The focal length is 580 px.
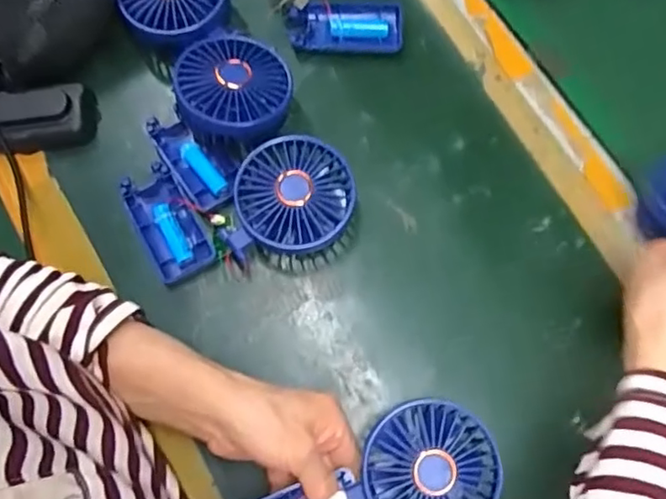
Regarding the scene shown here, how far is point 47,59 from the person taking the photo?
49.3 centimetres

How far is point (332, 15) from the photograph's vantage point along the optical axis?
50.5 centimetres

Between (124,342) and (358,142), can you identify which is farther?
(358,142)

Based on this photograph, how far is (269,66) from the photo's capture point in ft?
1.499

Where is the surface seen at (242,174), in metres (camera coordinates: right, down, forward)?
(-0.066, -0.055, 0.425)

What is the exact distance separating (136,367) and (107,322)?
3.6 centimetres

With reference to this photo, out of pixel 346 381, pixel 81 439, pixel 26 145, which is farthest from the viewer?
pixel 26 145

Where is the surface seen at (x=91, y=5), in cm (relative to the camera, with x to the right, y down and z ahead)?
(-20.0, -20.2, 48.9)

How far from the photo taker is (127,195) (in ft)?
1.504

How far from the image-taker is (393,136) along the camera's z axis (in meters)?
0.482

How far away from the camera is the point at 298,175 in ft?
1.380

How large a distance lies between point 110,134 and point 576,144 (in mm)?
382

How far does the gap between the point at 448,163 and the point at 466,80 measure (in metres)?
0.078

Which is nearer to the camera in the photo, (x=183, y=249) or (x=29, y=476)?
(x=29, y=476)

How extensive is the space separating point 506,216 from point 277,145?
0.610 ft

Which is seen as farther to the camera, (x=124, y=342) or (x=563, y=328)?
(x=563, y=328)

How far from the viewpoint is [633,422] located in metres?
0.300

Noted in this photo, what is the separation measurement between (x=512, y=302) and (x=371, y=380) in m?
0.127

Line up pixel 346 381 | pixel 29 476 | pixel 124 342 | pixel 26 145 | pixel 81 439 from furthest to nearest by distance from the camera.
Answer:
pixel 26 145 > pixel 346 381 > pixel 124 342 > pixel 81 439 > pixel 29 476

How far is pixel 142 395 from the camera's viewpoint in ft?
1.190

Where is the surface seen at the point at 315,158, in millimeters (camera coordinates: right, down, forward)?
(-13, -68, 435)

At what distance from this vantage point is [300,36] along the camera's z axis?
497 mm

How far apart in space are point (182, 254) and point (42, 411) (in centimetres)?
18.3
